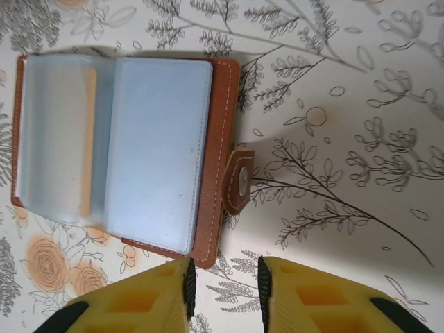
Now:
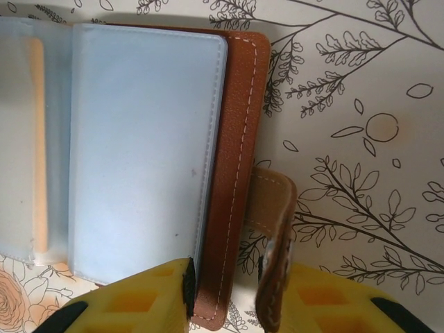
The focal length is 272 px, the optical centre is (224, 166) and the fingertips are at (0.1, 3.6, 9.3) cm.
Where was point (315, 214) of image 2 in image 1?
[276, 180]
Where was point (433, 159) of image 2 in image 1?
[350, 136]
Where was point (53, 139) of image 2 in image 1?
[98, 135]
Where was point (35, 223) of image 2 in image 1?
[81, 195]
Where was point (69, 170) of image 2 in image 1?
[107, 156]
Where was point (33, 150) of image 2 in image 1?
[84, 142]
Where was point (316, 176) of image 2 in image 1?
[275, 152]
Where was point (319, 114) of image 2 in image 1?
[275, 109]
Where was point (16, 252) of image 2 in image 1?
[66, 218]
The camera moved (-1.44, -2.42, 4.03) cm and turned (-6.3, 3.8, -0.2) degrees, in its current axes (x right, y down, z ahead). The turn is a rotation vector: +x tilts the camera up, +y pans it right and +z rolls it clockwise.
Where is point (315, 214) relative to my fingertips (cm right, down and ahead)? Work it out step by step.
Same point in image 1: (276, 180)
Lens distortion: small
Without the rotation = (276, 180) rotated by (6.3, -3.8, 0.2) degrees = (258, 150)
Shift in y = 150 − 214 = -64 px
Pixels from centre = 150 − 166 = -16 px
Depth = (focal length × move down − pixels from centre × move ahead) / shift = (272 × (-2.42) − (-16) × 4.03) / (-64) = (-658.24 − (-64.48)) / (-64) = -593.76 / (-64) = 9.3 cm
Right of the camera = (x − centre x) × depth / focal length = (315 − 224) × 9.3 / 272 = 3.1 cm
Down from the camera = (y − centre y) × depth / focal length = (214 − 166) × 9.3 / 272 = 1.6 cm
From the fingertips = (right, down, depth) − fingertips = (3.1, 1.6, 9.3) − (0.1, 3.6, 9.3) = (3.0, -2.0, 0.0) cm
Between the fingers? maybe
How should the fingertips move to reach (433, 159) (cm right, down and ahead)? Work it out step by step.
Same point in image 1: (350, 136)
Lens distortion: small
Without the rotation = (350, 136) rotated by (6.3, -3.8, 0.2) degrees = (331, 107)
Shift in x = 331 − 433 = -102 px
Pixels from centre = 331 − 224 = 107 px
Depth = (focal length × move right − pixels from centre × move ahead) / shift = (272 × (-1.44) − 107 × 4.03) / (-102) = (-391.68 − 431.21) / (-102) = -822.89 / (-102) = 8.1 cm
Right of the camera = (x − centre x) × depth / focal length = (433 − 224) × 8.1 / 272 = 6.2 cm
Down from the camera = (y − centre y) × depth / focal length = (159 − 166) × 8.1 / 272 = -0.2 cm
From the fingertips = (right, down, depth) − fingertips = (6.2, -0.2, 8.1) − (0.1, 3.6, 9.3) = (6.1, -3.8, -1.2) cm
Between the fingers? no
